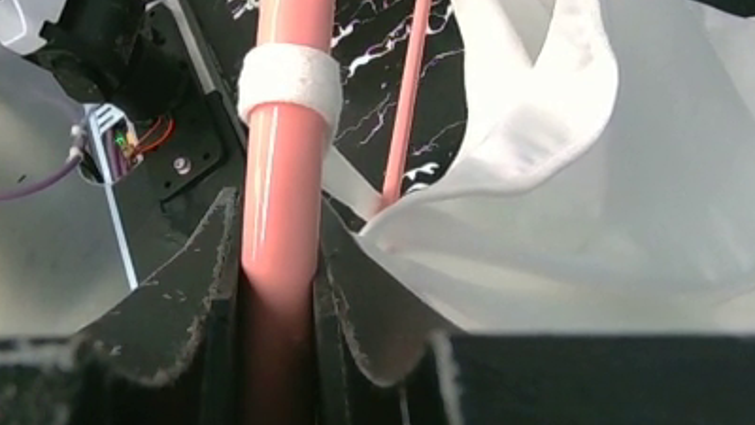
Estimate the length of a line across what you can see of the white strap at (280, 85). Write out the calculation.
Real span ≈ 1.4 cm
Opposite edges: (241, 76), (341, 101)
Apparent span = √((341 − 241)² + (101 − 76)²) = 103 px
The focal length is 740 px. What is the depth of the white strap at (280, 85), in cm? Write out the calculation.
Depth = focal length × real span ÷ apparent span = 740 × 1.4 ÷ 103 = 10.1 cm
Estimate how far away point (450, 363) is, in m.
0.034
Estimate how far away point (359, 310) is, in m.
0.085
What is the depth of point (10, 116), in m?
0.758
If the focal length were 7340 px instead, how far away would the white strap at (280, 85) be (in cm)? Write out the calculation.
Depth = focal length × real span ÷ apparent span = 7340 × 1.4 ÷ 103 = 99.8 cm
